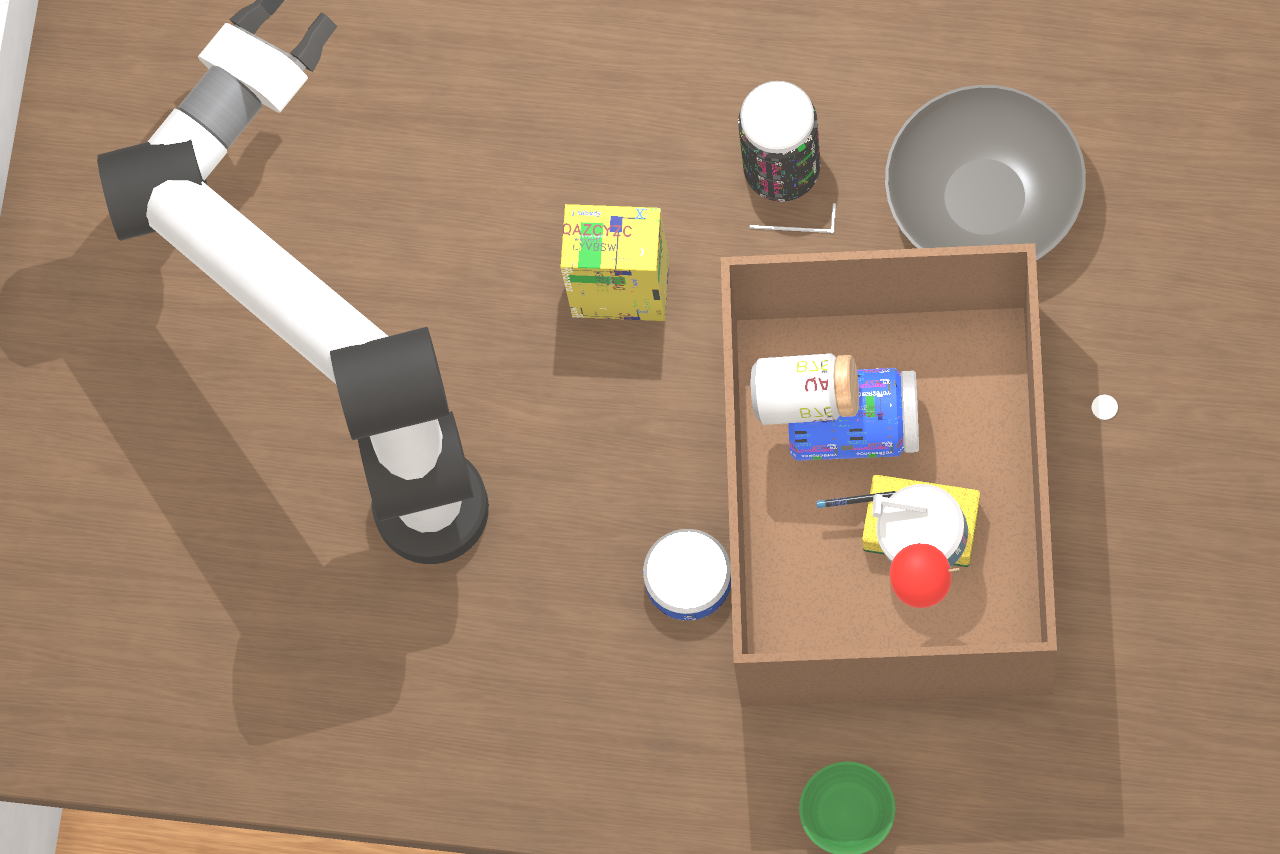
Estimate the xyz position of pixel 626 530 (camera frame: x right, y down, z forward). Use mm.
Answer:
(-13, 101, 4528)

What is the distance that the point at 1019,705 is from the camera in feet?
14.608

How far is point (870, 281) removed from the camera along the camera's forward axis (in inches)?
176.35

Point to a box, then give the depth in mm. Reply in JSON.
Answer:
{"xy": [615, 262], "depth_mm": 4448}

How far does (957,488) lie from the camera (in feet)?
14.686

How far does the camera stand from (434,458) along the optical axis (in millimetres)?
4355

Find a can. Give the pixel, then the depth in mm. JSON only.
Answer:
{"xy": [687, 574], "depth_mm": 4475}

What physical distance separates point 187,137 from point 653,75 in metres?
0.505

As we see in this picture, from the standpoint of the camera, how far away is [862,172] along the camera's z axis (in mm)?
4623

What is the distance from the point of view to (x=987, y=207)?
459.9 centimetres

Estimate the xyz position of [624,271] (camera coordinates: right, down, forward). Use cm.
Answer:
(-1.5, -14.9, 445.1)

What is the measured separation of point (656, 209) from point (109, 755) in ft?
2.459

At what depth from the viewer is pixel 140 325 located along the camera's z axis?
462.2cm

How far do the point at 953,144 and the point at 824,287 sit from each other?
0.232m

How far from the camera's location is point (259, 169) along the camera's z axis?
4664 millimetres

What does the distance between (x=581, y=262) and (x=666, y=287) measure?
16.0 cm
